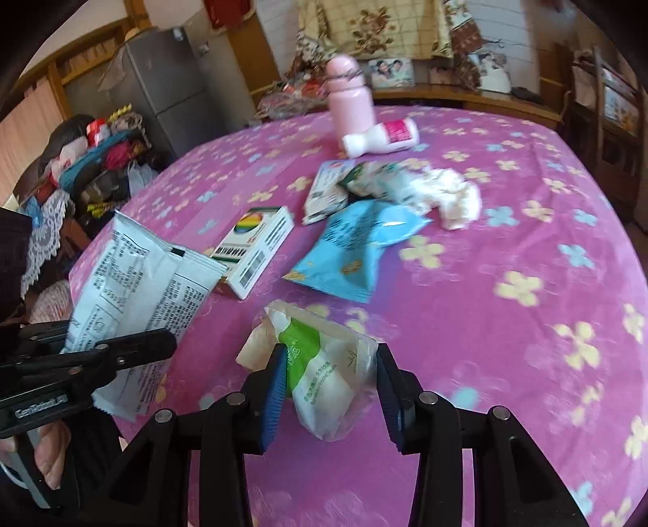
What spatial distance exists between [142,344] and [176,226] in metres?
0.34

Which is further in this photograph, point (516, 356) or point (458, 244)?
point (458, 244)

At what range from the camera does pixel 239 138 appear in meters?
0.73

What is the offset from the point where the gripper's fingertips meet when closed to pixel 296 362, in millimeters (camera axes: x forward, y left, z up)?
(-14, 16, 1)

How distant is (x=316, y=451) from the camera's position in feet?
0.40

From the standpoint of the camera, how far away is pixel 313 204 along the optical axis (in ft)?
0.83

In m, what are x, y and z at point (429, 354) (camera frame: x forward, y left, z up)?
(0.144, -0.064, -0.041)

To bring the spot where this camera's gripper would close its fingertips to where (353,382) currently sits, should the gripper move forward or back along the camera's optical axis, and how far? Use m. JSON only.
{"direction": "back", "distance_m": 0.027}

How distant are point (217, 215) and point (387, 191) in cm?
26.0

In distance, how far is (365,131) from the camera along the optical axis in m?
0.32

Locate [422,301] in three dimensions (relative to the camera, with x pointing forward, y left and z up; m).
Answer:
(0.169, -0.068, -0.010)

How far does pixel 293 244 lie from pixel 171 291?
0.450 feet

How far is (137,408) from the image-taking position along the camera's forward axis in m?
0.12

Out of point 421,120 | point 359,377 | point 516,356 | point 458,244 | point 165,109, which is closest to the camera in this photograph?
point 359,377

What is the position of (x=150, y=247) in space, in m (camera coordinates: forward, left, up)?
(0.119, 0.104, 0.024)

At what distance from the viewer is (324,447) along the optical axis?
12.4 cm

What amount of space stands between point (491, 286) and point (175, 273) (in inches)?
8.57

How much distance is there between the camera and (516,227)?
18.7cm

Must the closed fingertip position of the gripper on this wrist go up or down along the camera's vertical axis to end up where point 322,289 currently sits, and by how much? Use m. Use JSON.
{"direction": "up", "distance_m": 0.036}

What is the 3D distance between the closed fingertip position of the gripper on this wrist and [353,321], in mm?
49

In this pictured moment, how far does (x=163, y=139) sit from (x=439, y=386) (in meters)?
1.89

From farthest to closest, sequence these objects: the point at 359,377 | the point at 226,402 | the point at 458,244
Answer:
the point at 458,244
the point at 359,377
the point at 226,402

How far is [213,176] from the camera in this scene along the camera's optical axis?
498mm

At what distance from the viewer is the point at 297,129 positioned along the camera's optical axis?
0.58 m

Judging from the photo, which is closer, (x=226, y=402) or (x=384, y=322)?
(x=226, y=402)

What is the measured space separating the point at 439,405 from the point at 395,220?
154 mm
